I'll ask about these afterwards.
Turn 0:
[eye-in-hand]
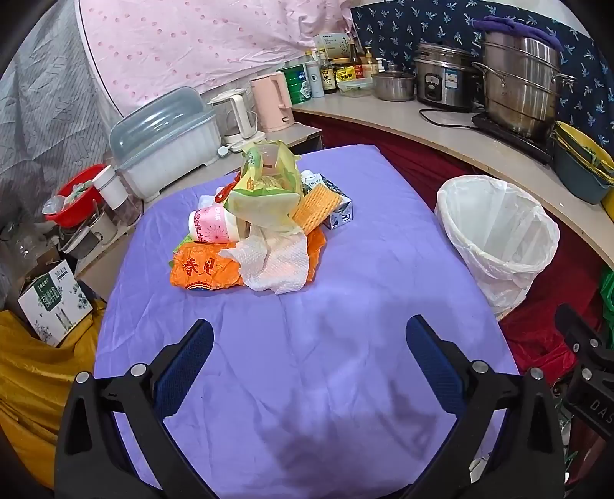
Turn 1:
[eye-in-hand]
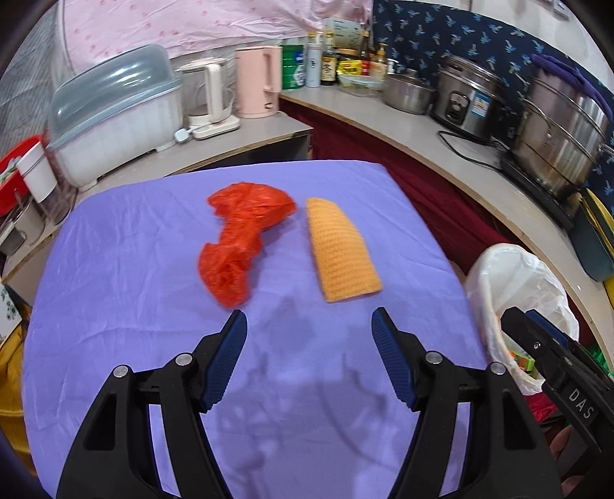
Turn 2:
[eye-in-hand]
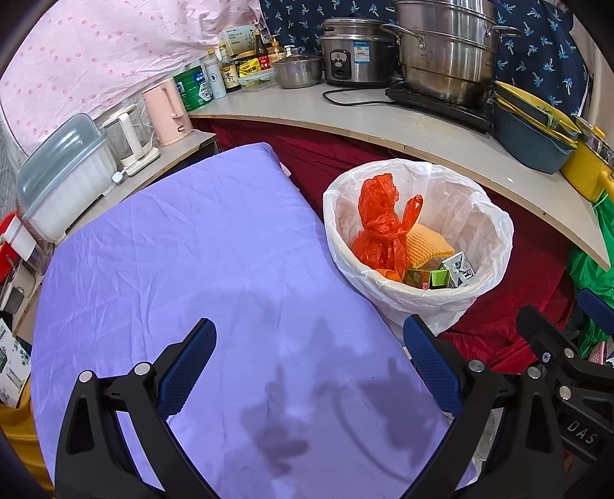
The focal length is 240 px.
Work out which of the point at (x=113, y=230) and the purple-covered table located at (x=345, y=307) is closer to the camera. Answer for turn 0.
the purple-covered table located at (x=345, y=307)

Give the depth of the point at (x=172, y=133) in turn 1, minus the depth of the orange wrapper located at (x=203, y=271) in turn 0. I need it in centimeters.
15.9 centimetres

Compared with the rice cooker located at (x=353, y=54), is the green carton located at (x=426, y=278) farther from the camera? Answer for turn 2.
no

